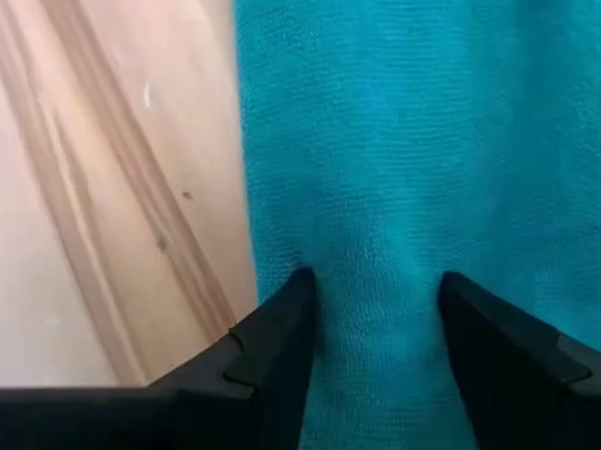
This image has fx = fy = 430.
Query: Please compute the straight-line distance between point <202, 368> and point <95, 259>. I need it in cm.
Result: 6 centimetres
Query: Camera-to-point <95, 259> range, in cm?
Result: 11 centimetres
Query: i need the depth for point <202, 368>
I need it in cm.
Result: 6 centimetres
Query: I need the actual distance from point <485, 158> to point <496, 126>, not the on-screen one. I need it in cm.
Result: 1 centimetre
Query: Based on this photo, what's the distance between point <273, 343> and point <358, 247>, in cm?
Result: 4 centimetres
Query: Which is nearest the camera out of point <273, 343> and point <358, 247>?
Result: Point <273, 343>
